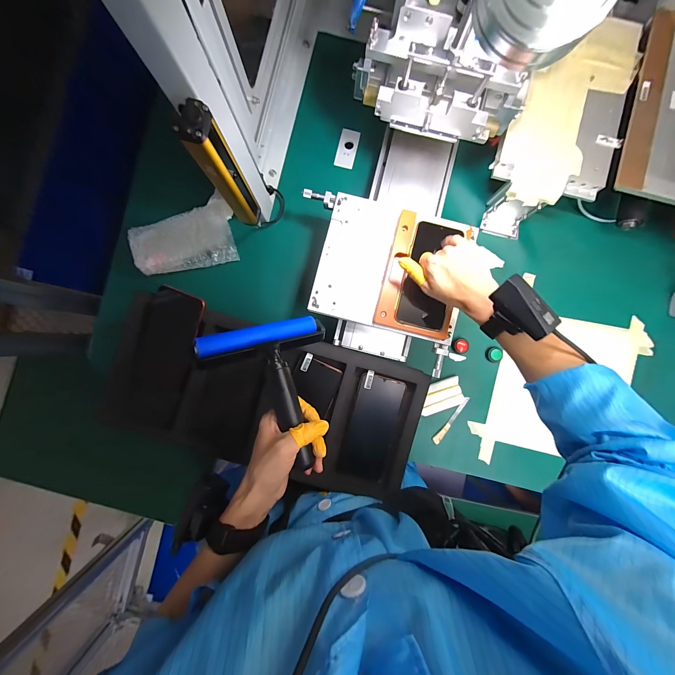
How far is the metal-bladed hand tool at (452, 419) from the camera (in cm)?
57.9
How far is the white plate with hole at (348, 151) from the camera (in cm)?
58.7
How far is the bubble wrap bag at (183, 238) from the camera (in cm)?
56.0
